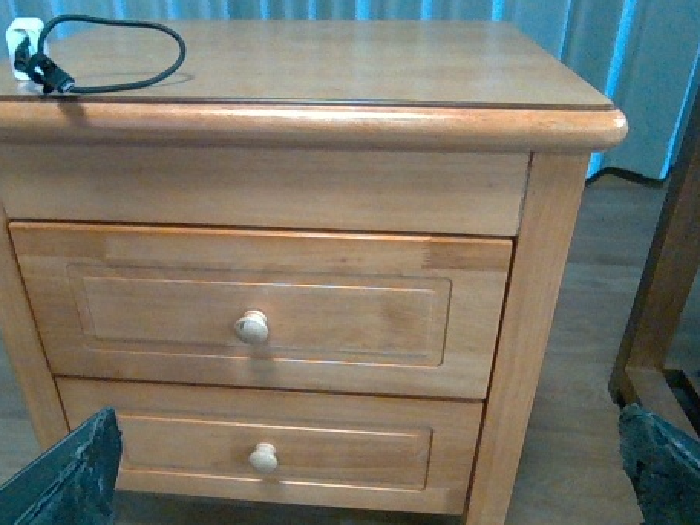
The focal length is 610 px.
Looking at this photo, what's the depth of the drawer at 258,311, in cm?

47.3 centimetres.

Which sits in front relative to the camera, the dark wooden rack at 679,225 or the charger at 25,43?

The charger.

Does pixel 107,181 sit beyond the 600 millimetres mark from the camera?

No.

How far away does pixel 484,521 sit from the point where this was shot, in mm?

587 millimetres.

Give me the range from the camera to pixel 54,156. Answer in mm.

413 millimetres.

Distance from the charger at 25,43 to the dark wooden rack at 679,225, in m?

0.748 metres.

